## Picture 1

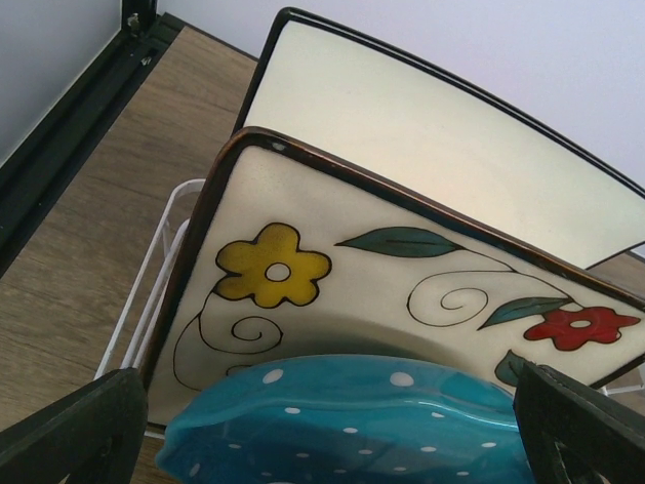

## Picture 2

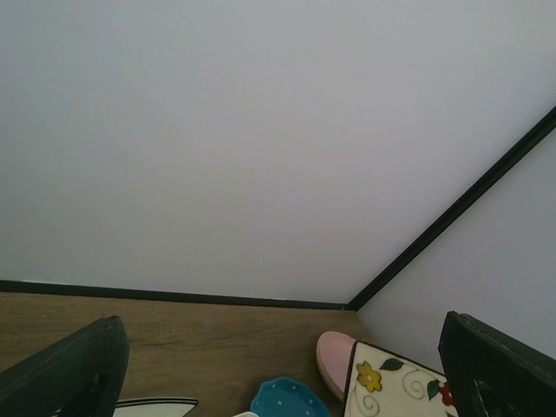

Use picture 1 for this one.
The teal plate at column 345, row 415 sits 14.5 cm from the camera.
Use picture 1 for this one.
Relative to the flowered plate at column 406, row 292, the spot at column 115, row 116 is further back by 20.9 cm.
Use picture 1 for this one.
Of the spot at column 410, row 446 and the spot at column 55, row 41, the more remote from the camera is the spot at column 55, row 41.
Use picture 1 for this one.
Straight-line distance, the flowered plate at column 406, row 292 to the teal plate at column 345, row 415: 5.8 cm.
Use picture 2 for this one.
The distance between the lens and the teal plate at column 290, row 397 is 64.1 cm.
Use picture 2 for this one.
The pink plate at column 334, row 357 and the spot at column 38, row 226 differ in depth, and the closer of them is the spot at column 38, row 226.
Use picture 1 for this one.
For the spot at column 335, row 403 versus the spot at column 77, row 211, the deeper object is the spot at column 77, row 211.
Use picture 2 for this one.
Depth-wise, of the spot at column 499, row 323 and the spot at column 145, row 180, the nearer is the spot at column 145, row 180.
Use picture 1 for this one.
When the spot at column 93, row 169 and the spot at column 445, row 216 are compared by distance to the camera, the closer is the spot at column 445, row 216.
